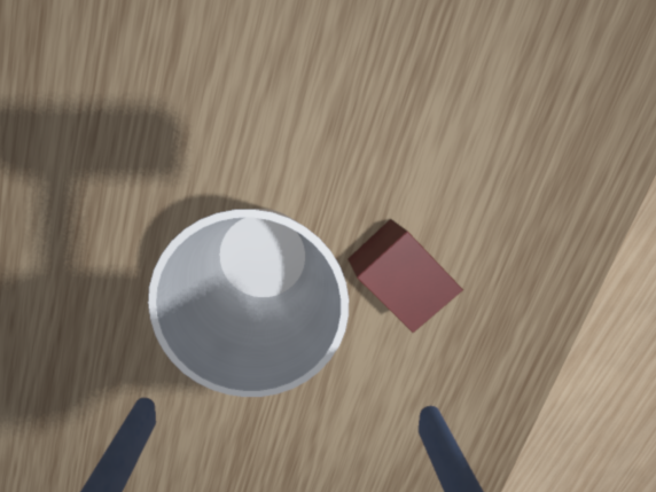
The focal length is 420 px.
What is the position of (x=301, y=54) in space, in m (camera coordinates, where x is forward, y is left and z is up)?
(0.237, 0.016, 0.106)

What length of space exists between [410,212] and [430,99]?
65 millimetres

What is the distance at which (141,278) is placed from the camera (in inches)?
10.15

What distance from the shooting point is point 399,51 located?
0.24 metres

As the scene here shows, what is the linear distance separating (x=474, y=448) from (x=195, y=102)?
294 millimetres

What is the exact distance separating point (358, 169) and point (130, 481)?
27.1 cm

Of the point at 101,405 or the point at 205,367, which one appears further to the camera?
the point at 101,405

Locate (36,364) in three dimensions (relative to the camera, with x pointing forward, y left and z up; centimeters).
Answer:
(26.5, 19.5, -7.9)

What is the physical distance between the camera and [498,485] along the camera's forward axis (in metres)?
0.31

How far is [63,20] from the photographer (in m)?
0.22

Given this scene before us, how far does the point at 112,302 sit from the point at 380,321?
172 millimetres

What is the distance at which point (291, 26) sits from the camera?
0.23 m

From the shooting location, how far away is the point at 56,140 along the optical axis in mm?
235

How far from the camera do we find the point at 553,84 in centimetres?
25.3

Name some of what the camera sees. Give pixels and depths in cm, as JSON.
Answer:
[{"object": "block", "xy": [403, 275], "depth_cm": 22.9}, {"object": "cup", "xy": [248, 303], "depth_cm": 25.2}]

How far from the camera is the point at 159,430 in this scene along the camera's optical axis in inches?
11.15
